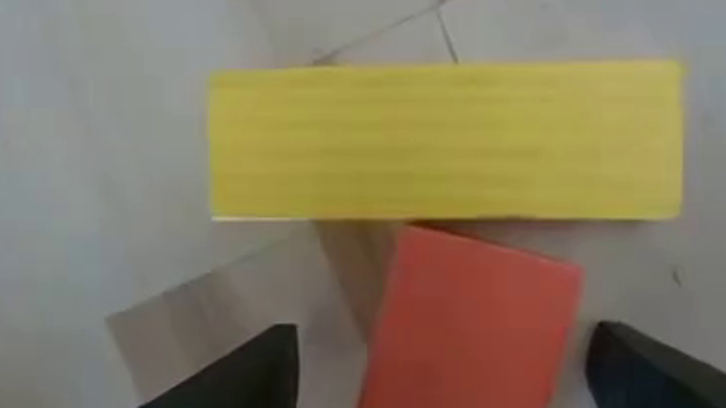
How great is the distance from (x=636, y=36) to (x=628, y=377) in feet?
0.17

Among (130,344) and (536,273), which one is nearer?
(536,273)

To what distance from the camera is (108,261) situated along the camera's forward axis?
4.31 inches

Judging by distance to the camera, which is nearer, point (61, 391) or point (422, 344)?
point (422, 344)

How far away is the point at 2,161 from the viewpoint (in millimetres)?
111

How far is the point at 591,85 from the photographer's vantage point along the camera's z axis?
87mm

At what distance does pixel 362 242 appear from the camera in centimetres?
10.5

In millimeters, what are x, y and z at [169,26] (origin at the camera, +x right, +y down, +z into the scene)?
(-32, -29, 108)

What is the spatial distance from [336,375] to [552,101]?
55 mm

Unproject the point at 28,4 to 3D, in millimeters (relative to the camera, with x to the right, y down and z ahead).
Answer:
(-56, -33, 111)

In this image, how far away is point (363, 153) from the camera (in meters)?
0.09

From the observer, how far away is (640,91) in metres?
0.09

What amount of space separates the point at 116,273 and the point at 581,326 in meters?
0.08

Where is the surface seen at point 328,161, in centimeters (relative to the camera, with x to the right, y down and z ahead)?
(-0.5, -0.6, 9.1)

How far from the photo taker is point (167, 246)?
10.8 cm

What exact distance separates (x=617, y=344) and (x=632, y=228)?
0.062 ft

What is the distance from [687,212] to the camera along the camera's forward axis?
0.10m

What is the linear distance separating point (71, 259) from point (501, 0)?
83 mm

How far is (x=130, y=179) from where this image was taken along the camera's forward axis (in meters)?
0.11

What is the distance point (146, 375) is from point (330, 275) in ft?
0.12

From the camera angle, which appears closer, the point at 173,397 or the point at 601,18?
the point at 173,397
